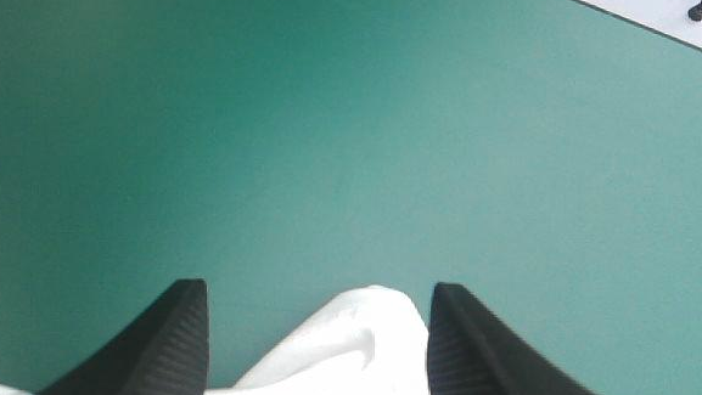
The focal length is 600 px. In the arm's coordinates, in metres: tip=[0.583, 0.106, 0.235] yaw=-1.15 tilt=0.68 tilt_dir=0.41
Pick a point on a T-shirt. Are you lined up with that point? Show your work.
T-shirt: pixel (337, 390)
Spot straight below the gripper: (308, 344)
Error right in the picture ~ 0.013 m
Error up in the picture ~ -0.019 m
Picture right, in the arm's axes = (cos(yaw), sin(yaw)) = (cos(-1.15), sin(-1.15)) = (0.408, -0.913)
Picture up, in the arm's axes = (-sin(yaw), cos(yaw)) = (0.913, 0.408)
Move = error right * picture right + error up * picture up = 0.013 * (0.408, -0.913) + (-0.019) * (0.913, 0.408) = (-0.012, -0.020) m
New position = tip + move = (0.583, 0.106) + (-0.012, -0.020) = (0.571, 0.086) m
Length of the move = sqrt((-0.012)**2 + (-0.020)**2) = 0.023 m
Lined up (within 0.02 m)? 0.023 >= 0.02, so no
